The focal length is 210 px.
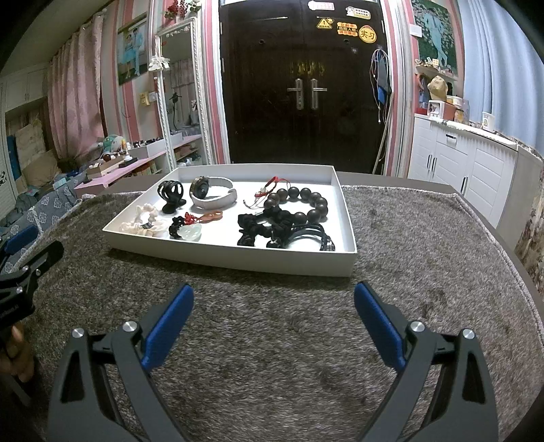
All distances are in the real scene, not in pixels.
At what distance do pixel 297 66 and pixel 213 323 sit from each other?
6.106ft

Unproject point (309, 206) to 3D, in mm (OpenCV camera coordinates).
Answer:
(55, -27, 319)

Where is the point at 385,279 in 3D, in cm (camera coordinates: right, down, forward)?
(11.5, 5.7, 18.9)

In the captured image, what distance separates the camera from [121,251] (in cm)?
24.4

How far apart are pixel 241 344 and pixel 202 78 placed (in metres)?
1.709

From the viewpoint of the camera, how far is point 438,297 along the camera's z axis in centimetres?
15.5

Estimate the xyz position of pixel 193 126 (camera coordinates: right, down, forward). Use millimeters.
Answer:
(-766, -933, 1747)

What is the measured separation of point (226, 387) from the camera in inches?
4.44

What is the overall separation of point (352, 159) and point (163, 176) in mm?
1651

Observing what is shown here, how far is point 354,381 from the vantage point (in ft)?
0.359

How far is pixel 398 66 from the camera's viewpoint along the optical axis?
1059 mm

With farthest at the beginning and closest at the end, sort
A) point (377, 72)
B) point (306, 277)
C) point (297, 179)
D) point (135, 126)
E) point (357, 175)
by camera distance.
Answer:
point (135, 126), point (377, 72), point (357, 175), point (297, 179), point (306, 277)

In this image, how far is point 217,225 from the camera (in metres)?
0.285

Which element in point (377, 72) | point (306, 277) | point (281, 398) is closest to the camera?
point (281, 398)

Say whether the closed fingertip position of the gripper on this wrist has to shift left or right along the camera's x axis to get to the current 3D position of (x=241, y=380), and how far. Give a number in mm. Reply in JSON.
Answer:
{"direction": "left", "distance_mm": 24}

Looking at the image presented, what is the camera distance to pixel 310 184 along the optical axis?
38.8 centimetres

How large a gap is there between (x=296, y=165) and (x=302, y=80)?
1524mm

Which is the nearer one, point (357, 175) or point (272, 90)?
point (357, 175)

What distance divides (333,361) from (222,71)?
80.07 inches

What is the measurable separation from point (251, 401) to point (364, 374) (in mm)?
83

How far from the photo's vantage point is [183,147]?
1.921 meters

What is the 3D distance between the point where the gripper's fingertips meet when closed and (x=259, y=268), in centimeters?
7.8

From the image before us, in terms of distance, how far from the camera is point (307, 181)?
0.389 metres

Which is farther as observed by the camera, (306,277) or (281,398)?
(306,277)

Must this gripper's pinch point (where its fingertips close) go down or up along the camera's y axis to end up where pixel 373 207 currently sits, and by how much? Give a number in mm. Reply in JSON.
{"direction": "up", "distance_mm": 63}

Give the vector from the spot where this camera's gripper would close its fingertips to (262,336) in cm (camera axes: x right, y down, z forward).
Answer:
(-1.0, 5.3, 2.1)

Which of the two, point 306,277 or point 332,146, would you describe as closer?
point 306,277
